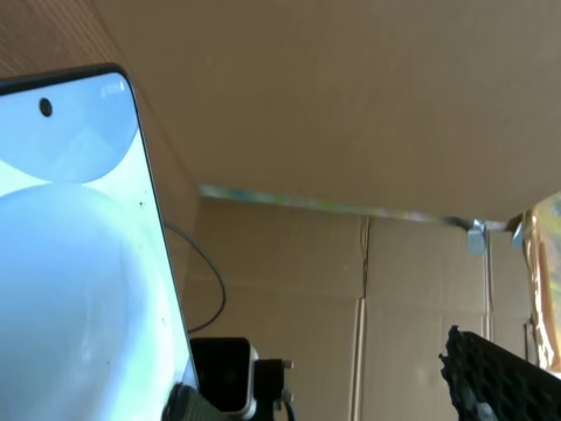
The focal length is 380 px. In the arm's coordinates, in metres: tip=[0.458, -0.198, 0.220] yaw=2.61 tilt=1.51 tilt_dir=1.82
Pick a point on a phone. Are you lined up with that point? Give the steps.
Phone: pixel (41, 337)
Where the gripper would land if lowered straight down: (129, 331)
Error right in the image ≈ -0.003 m
Error up in the image ≈ 0.031 m
Image right, in the arm's axes = (cos(yaw), sin(yaw)) = (cos(2.61), sin(2.61)) = (-0.862, 0.507)
Image up, in the arm's axes = (-sin(yaw), cos(yaw)) = (-0.507, -0.862)
Move = error right × image right + error up × image up = -0.003 × (-0.862, 0.507) + 0.031 × (-0.507, -0.862) = (-0.013, -0.028) m
Target = tip + move = (0.458, -0.198) + (-0.013, -0.028) = (0.445, -0.226) m
Distance to move = √((-0.013)² + (-0.028)²) = 0.031 m
Lined up (within 0.02 m)? 0.031 ≥ 0.02, so no
